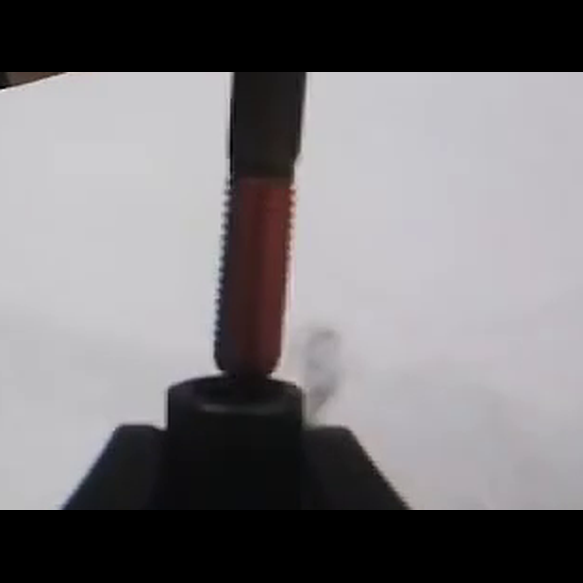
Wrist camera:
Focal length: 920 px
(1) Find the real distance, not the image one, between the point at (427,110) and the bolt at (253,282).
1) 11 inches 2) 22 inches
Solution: 2)
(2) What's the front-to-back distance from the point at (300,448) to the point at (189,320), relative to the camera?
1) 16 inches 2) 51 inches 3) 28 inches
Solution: 1)
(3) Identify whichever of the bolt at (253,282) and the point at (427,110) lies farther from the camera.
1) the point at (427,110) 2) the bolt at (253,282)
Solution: 1)
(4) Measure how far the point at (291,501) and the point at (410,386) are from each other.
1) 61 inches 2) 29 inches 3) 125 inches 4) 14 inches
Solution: 4)
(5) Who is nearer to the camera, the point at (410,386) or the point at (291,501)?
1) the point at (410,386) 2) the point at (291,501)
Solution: 2)
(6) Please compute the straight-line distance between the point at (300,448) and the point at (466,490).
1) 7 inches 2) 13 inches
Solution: 2)
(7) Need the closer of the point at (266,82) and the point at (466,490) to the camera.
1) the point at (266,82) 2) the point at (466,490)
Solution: 1)
